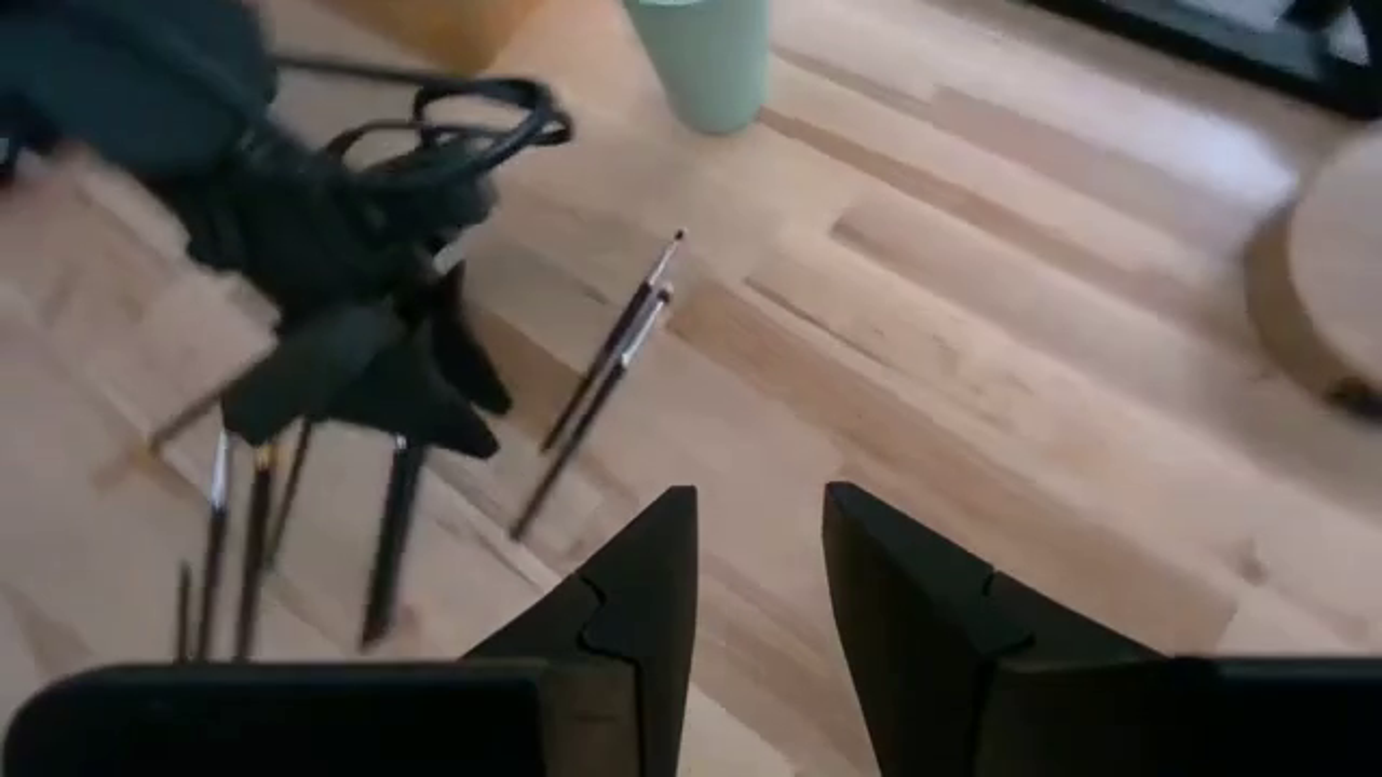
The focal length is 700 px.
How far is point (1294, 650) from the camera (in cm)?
28.5
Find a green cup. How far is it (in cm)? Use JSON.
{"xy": [702, 35], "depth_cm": 32.4}
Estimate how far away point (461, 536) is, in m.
0.36
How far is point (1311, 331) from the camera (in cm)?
29.5
